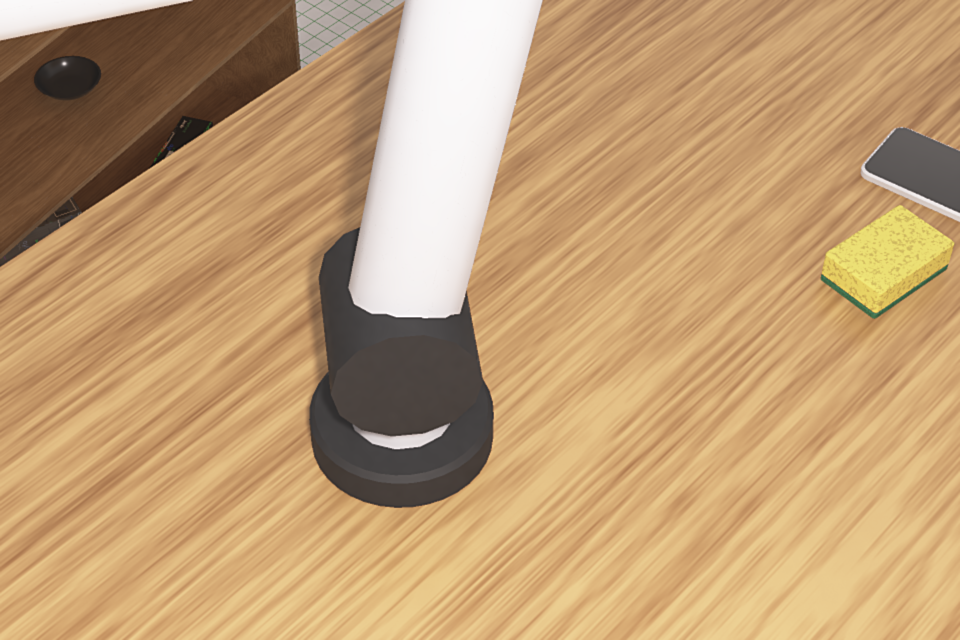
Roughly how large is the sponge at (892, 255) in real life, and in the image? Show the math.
Actual span ≈ 9.2 cm
Edges: (839, 293), (933, 228)
Span in pixels = √((933 − 839)² + (293 − 228)²) = 114 px
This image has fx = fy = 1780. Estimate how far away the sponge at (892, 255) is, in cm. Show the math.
Distance from the camera = focal length × actual span / span in pixels = 1780 × 9.2 / 114 = 143.6 cm
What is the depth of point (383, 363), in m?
1.130
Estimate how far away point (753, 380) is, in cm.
131.2
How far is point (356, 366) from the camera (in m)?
1.129
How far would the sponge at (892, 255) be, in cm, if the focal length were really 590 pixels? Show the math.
Distance from the camera = focal length × actual span / span in pixels = 590 × 9.2 / 114 = 47.6 cm
